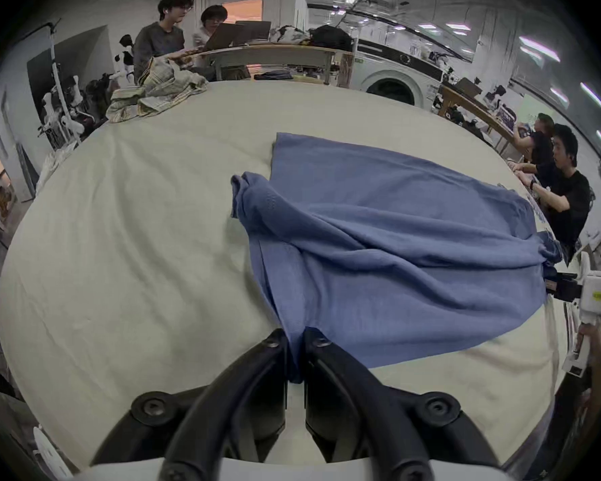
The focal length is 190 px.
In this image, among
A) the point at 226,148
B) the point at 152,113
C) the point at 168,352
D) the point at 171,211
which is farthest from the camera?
the point at 152,113

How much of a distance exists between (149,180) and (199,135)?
0.391 feet

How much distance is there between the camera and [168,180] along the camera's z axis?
0.634ft

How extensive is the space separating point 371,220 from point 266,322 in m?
0.121

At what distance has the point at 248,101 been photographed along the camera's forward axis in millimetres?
379

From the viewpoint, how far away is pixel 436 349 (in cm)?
11.5

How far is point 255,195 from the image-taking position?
0.483ft

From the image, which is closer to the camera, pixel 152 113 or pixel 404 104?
pixel 152 113

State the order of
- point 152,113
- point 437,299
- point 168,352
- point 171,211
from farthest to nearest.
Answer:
point 152,113, point 171,211, point 437,299, point 168,352

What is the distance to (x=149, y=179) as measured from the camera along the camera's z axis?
0.193 metres

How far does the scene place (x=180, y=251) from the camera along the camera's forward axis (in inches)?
5.71

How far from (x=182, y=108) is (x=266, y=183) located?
453mm

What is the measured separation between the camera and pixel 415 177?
0.233 metres

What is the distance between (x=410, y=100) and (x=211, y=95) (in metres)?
1.193

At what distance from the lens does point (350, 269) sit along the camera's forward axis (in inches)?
5.63

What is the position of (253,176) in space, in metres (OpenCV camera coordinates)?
(-0.046, -0.063, 0.178)

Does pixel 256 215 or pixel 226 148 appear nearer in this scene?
pixel 256 215

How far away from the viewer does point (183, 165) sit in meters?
0.210

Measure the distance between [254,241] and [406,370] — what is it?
0.159 metres

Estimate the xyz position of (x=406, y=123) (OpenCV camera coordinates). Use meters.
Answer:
(0.298, -0.328, 0.423)

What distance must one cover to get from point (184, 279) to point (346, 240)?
0.131m

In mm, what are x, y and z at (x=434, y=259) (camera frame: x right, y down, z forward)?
(123, 16, 149)

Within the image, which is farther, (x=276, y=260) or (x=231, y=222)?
(x=231, y=222)
